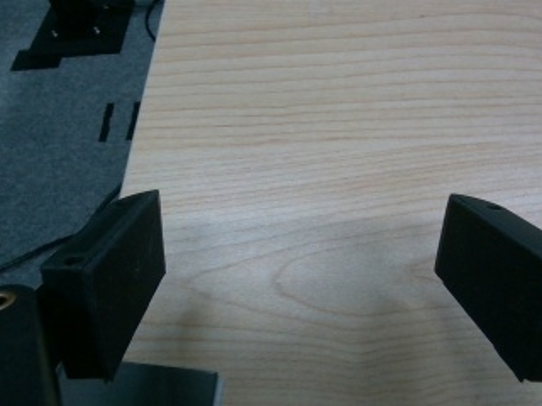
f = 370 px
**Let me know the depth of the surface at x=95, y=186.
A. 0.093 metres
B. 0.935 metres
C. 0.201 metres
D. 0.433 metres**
B

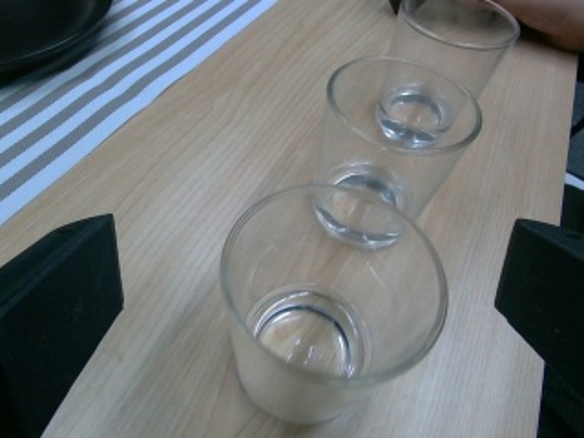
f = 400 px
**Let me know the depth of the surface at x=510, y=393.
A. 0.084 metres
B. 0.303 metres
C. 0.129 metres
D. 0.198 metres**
D

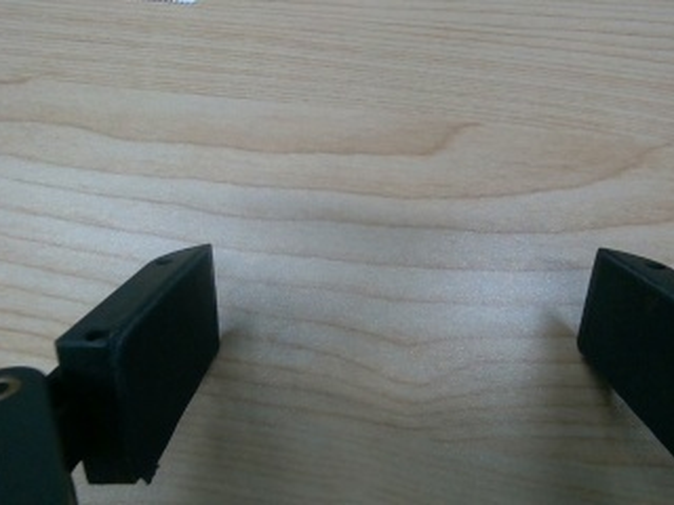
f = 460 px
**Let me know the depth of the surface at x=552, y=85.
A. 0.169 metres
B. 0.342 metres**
A

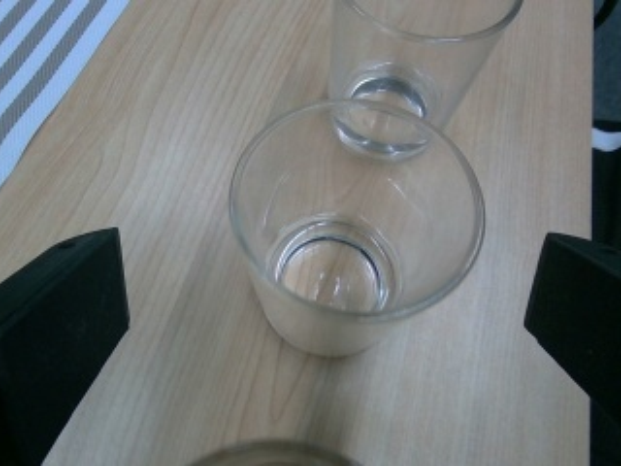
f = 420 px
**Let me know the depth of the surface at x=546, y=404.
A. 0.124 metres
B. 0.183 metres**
B

